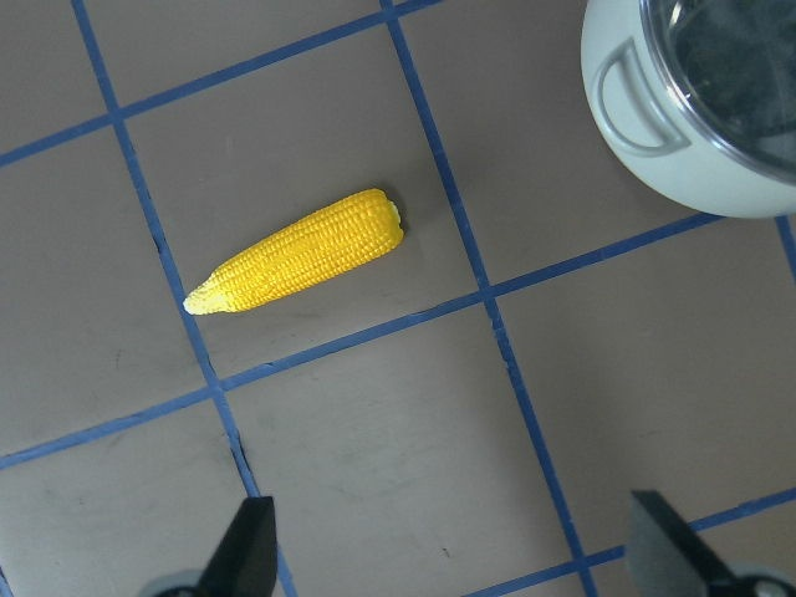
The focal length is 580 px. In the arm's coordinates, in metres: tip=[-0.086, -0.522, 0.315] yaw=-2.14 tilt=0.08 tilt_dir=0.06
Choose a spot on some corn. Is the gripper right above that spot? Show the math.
Corn: at (350, 233)
Spot straight below the gripper: (435, 355)
Gap right in the image ≈ -0.063 m
Gap up in the image ≈ 0.098 m
Image right, in the arm's axes = (cos(yaw), sin(yaw)) = (cos(-2.14), sin(-2.14)) = (-0.539, -0.842)
Image up, in the arm's axes = (-sin(yaw), cos(yaw)) = (0.842, -0.539)
Move = gap right × image right + gap up × image up = -0.063 × (-0.539, -0.842) + 0.098 × (0.842, -0.539) = (0.116, 0.000) m
Target = tip + move = (-0.086, -0.522) + (0.116, 0.000) = (0.030, -0.522) m
Length of the move = √(0.116² + 0.000²) = 0.116 m
Lined up (within 0.02 m)? 0.116 ≥ 0.02, so no
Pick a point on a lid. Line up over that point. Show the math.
Lid: at (723, 52)
Spot straight below the gripper: (435, 355)
Gap right in the image ≈ 0.206 m
Gap up in the image ≈ 0.221 m
Image right, in the arm's axes = (cos(yaw), sin(yaw)) = (cos(-2.14), sin(-2.14)) = (-0.539, -0.842)
Image up, in the arm's axes = (-sin(yaw), cos(yaw)) = (0.842, -0.539)
Move = gap right × image right + gap up × image up = 0.206 × (-0.539, -0.842) + 0.221 × (0.842, -0.539) = (0.075, -0.293) m
Target = tip + move = (-0.086, -0.522) + (0.075, -0.293) = (-0.011, -0.815) m
Length of the move = √(0.075² + (-0.293)²) = 0.302 m
Lined up before moving (within 0.02 m)? 0.302 ≥ 0.02, so no
